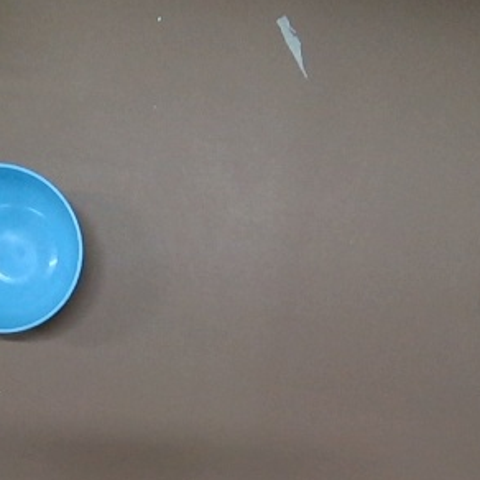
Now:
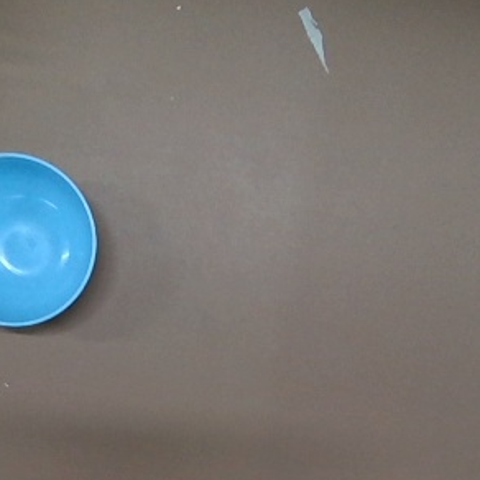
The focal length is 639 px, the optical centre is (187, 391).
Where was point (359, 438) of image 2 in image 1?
[347, 436]
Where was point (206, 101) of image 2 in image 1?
[188, 108]
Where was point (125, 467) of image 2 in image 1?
[117, 470]
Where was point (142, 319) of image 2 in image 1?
[130, 324]
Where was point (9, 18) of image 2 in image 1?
out of view
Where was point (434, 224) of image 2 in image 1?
[416, 224]
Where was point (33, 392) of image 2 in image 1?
[25, 397]
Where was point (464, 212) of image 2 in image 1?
[444, 212]
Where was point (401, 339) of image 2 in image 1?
[387, 338]
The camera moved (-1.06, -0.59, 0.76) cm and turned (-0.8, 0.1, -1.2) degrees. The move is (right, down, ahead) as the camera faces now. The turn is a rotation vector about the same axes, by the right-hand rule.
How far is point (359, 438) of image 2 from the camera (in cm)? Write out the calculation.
Match in image 1: (347, 436)
Lens distortion: small
With the camera's turn undone = (347, 436) rotated by (0.8, -0.1, 1.2) degrees = (345, 430)
Shift in x = 345 − 359 = -14 px
Pixels from centre = 345 − 187 = 158 px
Depth = (focal length × move right − pixels from centre × move ahead) ÷ shift = (639 × (-1.06) − 158 × 0.76) ÷ (-14) = (-677.34 − 120.08) ÷ (-14) = -797.42 ÷ (-14) = 57.0 cm
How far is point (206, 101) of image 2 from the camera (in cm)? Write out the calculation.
Match in image 1: (188, 108)
Lens distortion: small
With the camera's turn undone = (188, 108) rotated by (0.8, -0.1, 1.2) degrees = (193, 97)
Shift in x = 193 − 206 = -13 px
Pixels from centre = 193 − 187 = 6 px
Depth = (focal length × move right − pixels from centre × move ahead) ÷ shift = (639 × (-1.06) − 6 × 0.76) ÷ (-13) = (-677.34 − 4.56) ÷ (-13) = -681.9 ÷ (-13) = 52.5 cm
